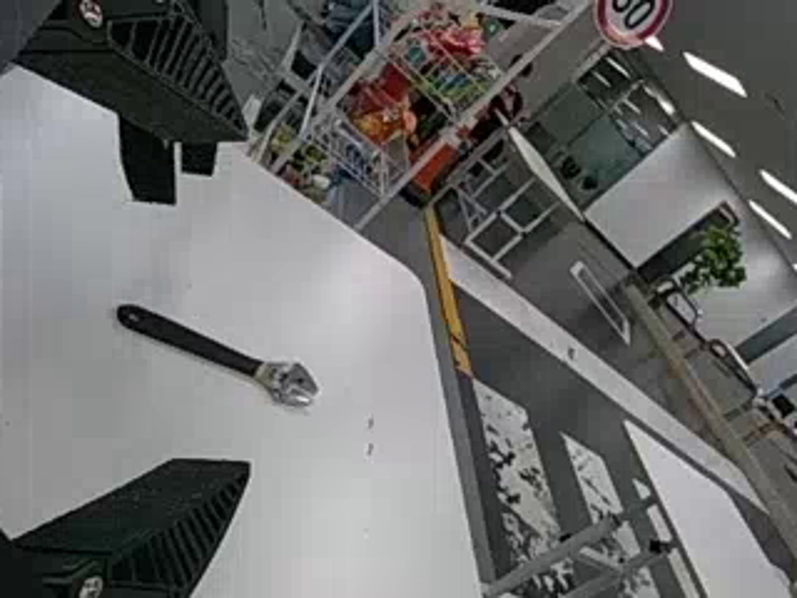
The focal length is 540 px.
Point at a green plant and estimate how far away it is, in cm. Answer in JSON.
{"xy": [718, 270], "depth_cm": 697.2}
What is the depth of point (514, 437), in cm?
248.2
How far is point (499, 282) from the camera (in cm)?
382.9
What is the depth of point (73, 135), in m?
0.547
